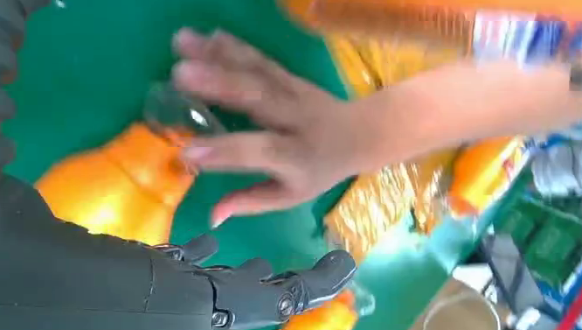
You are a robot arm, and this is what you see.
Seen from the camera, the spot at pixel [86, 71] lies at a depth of 21.8cm.
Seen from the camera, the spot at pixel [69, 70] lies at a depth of 21.2cm.
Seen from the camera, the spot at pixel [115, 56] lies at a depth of 22.5cm.
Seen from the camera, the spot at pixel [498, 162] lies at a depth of 52.0cm.
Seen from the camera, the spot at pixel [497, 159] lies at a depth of 51.9cm.
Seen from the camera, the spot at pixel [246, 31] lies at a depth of 27.3cm.
